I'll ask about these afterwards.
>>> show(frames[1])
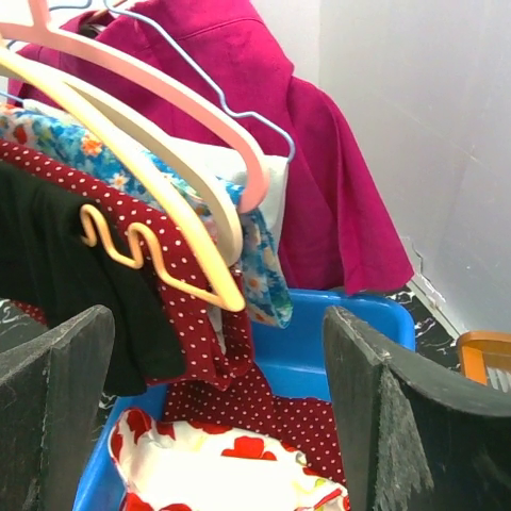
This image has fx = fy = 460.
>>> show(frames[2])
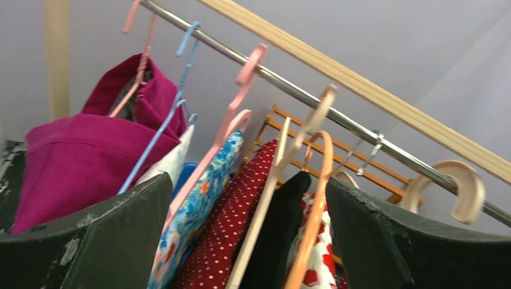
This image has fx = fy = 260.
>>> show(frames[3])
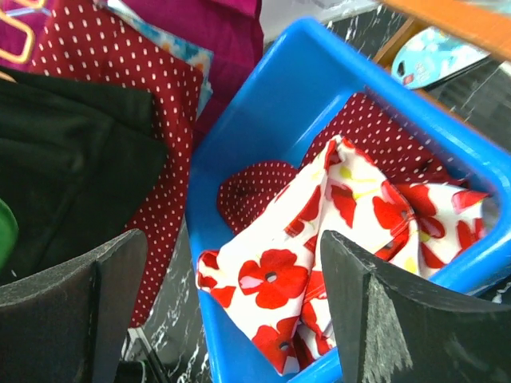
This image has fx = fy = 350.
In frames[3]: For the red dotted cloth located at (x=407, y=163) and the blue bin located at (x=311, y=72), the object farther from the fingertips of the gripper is the blue bin.
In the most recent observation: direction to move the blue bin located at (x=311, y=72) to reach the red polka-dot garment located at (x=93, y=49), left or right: left
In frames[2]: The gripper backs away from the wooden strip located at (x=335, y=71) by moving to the left.
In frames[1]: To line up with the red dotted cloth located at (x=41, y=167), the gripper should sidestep left.
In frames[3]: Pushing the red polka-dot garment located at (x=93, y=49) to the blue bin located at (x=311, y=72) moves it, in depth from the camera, farther
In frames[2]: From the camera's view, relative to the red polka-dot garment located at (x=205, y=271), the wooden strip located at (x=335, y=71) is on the right.
